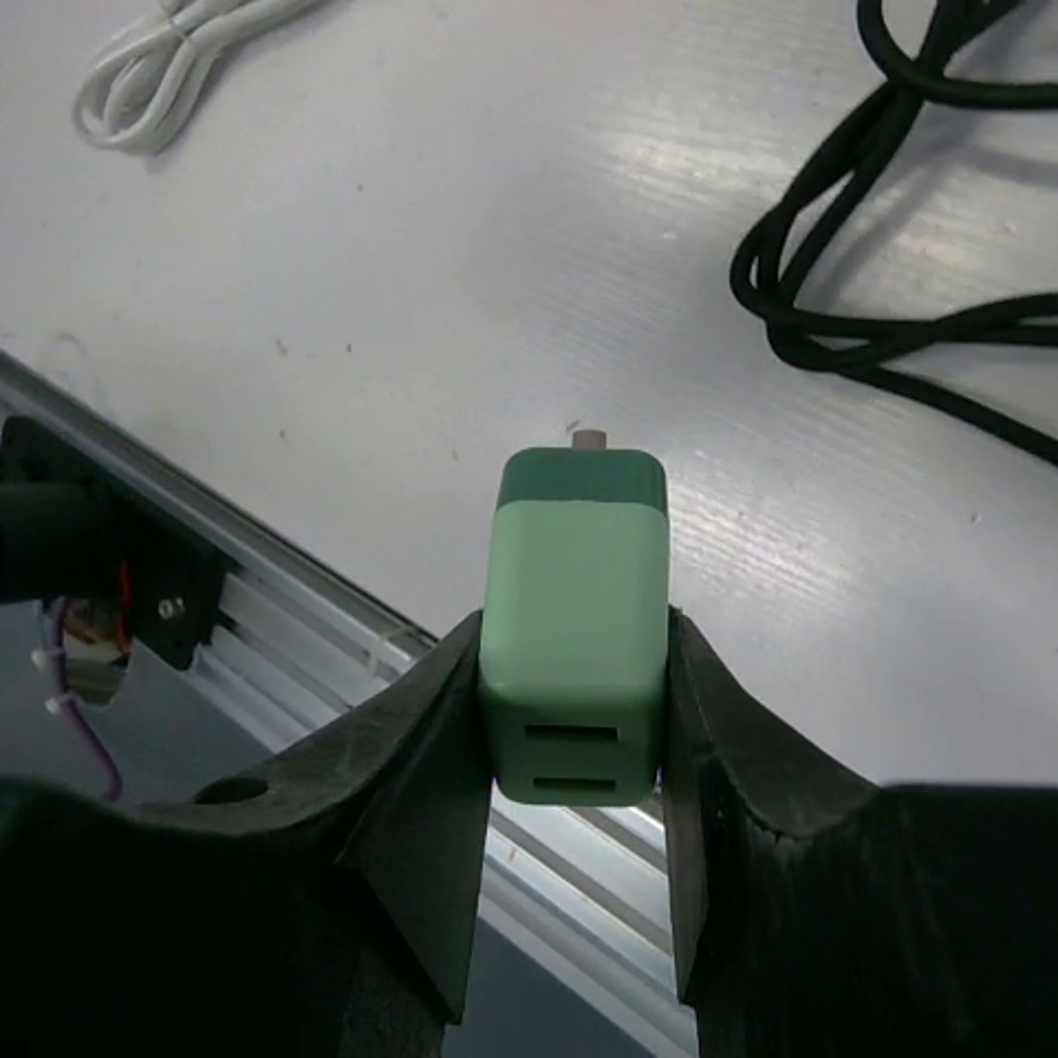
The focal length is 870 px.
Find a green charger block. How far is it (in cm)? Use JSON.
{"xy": [580, 549], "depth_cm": 12.4}
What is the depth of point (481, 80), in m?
0.338
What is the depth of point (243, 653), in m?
0.437
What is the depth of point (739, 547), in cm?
30.3
